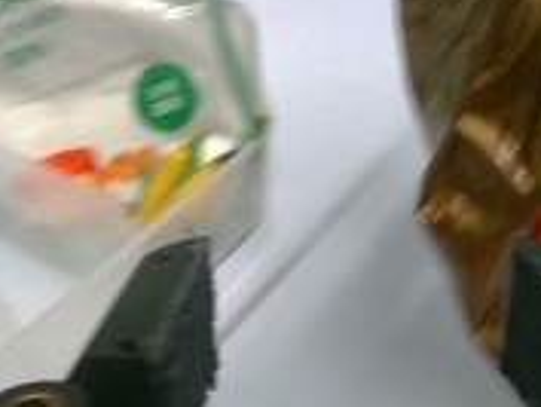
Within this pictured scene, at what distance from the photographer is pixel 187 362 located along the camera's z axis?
0.273 feet

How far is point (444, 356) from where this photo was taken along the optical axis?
0.242 m

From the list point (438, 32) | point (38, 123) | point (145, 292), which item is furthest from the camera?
point (38, 123)

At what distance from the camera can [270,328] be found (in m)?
0.258

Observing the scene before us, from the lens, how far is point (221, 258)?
0.938 ft

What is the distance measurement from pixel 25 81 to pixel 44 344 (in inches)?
4.10

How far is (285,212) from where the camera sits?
31.0 cm

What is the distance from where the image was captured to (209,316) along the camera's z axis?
0.098 m

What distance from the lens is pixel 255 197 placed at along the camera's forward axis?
0.942ft

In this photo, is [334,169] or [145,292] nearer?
[145,292]

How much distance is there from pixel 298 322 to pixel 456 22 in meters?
0.147

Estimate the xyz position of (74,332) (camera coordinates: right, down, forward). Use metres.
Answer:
(-0.064, 0.042, 0.217)

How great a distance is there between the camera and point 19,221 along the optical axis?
0.290 m

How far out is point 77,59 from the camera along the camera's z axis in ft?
0.818

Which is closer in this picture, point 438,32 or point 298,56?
point 438,32

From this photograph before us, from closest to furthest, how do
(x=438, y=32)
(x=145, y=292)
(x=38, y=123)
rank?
(x=145, y=292) → (x=438, y=32) → (x=38, y=123)

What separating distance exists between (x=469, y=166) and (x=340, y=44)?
299 millimetres

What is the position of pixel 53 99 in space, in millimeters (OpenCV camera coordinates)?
(-82, -39, 258)

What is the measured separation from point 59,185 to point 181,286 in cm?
18.5

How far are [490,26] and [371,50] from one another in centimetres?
29.5

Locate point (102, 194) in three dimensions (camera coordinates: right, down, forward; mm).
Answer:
(-63, -3, 252)

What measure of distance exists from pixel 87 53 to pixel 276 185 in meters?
0.114

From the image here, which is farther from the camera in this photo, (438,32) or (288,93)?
(288,93)
